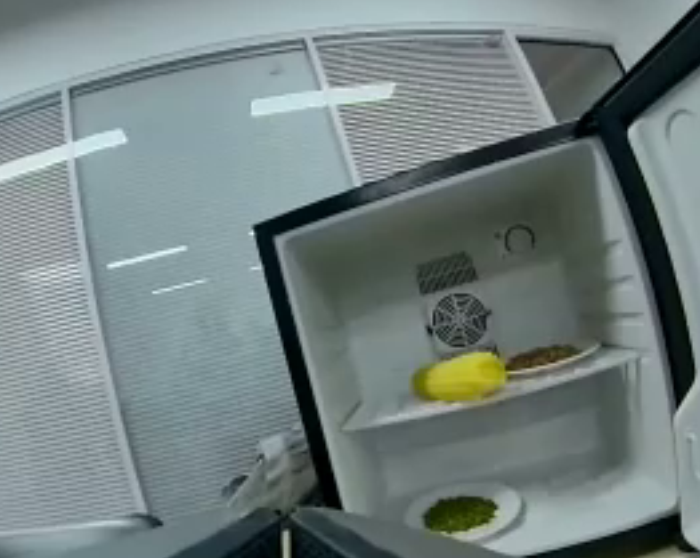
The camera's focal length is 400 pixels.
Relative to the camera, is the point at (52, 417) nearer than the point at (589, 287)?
no

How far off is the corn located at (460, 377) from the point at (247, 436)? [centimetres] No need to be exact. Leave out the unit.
111

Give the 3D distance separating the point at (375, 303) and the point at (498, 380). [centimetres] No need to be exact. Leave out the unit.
27

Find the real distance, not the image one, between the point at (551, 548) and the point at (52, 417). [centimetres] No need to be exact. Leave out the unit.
153

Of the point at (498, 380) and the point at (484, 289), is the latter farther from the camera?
yes

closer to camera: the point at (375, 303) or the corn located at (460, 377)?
corn located at (460, 377)

